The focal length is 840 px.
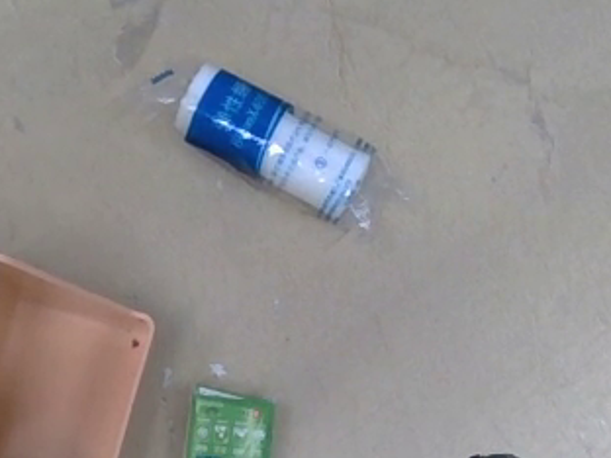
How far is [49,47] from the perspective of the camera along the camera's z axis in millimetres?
377

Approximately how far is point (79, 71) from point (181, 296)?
11.0 centimetres

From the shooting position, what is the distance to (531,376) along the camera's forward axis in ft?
1.226

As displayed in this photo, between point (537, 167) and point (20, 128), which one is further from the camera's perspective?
point (537, 167)

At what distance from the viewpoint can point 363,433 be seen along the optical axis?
1.169 feet

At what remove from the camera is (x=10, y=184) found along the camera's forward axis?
1.180 feet

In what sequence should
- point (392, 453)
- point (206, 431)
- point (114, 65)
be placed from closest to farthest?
point (206, 431)
point (392, 453)
point (114, 65)

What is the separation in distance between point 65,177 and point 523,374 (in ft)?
0.718

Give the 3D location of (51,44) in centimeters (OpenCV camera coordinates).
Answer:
(-11.2, -8.1, 37.8)

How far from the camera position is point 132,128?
1.227 ft

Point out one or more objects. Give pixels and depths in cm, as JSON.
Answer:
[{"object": "vial", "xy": [275, 145], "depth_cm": 35.0}]

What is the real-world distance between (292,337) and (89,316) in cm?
8.7

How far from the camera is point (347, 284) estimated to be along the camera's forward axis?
371 millimetres

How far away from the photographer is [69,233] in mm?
358

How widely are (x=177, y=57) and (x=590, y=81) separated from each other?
0.193 metres

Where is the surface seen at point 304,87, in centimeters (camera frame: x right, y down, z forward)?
(-0.1, -6.3, 39.1)

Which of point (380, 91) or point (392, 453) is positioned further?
point (380, 91)

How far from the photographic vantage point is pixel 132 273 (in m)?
0.358
